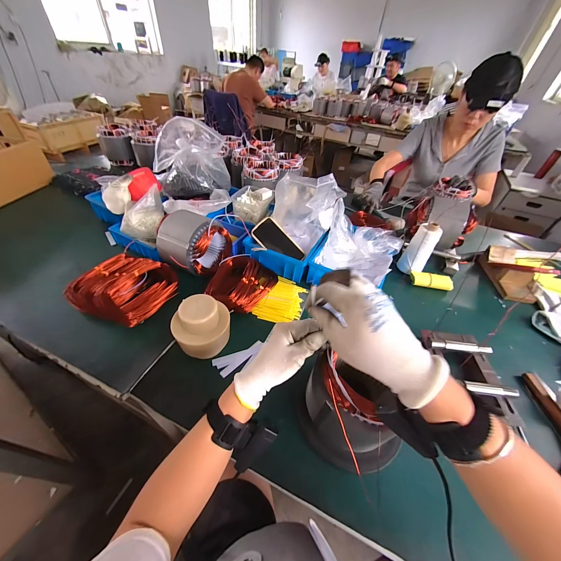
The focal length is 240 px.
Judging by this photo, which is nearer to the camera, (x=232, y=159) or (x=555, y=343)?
(x=555, y=343)

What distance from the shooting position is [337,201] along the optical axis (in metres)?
0.726

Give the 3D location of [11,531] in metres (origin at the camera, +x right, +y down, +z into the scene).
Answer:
(-0.801, 0.748, 0.704)

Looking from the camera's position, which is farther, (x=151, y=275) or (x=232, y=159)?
(x=232, y=159)

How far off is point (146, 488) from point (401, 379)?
328 mm

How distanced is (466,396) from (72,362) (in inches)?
26.43

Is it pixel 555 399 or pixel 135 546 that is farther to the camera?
pixel 555 399

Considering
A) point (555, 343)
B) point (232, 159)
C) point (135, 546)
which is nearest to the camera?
point (135, 546)

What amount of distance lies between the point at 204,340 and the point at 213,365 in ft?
0.265

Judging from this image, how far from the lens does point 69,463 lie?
824 millimetres

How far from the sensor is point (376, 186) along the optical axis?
1123 mm

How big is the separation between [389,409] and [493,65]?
137.0 cm

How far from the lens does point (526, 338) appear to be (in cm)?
62.5

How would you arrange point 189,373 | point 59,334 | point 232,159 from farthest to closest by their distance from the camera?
point 232,159, point 59,334, point 189,373

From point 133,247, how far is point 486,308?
109.8 cm

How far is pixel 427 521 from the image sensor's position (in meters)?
0.354

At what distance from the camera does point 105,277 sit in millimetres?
593

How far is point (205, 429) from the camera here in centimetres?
32.8

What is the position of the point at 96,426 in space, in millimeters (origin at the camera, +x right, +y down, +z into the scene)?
(-792, 629, 1020)

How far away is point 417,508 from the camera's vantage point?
0.364 m

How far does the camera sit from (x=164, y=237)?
1.933 feet

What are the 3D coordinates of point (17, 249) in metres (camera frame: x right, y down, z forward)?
(-0.928, -0.108, 0.836)

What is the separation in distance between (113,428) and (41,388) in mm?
364
